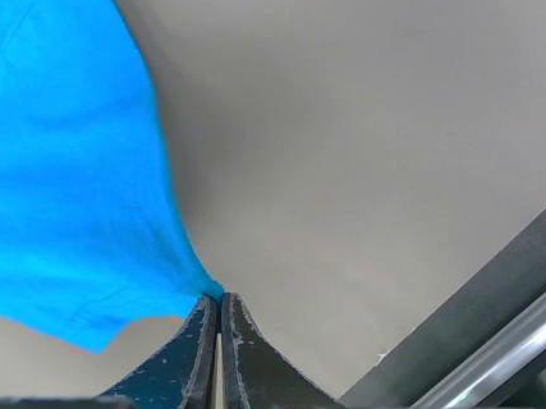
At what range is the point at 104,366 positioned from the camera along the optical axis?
276mm

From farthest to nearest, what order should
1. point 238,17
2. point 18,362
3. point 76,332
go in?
point 18,362 > point 76,332 > point 238,17

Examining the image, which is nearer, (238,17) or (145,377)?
(145,377)

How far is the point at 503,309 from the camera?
0.260 meters

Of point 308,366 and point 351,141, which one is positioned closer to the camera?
point 351,141

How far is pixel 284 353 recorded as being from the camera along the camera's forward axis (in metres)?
0.262

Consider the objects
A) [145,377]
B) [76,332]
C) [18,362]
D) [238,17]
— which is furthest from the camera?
[18,362]

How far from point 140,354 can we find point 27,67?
160mm

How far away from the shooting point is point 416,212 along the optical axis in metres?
0.236

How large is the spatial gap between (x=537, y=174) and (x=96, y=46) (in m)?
0.203

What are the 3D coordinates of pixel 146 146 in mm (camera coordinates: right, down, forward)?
(-59, -27, 230)

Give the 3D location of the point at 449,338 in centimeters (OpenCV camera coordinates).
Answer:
(9.2, 7.0, 26.5)

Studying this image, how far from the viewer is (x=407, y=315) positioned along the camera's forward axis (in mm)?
249

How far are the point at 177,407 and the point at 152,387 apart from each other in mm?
11

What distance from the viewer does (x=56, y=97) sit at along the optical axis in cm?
23.1

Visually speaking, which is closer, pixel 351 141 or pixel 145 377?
pixel 145 377

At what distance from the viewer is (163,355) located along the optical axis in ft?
0.305

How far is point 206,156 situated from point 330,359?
123 mm

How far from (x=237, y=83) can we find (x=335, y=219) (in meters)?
0.078

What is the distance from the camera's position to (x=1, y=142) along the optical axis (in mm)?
238

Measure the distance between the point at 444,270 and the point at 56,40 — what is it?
0.684 feet

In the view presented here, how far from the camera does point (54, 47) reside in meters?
0.225

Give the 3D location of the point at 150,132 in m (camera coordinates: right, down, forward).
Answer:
(-0.057, -0.033, 0.231)
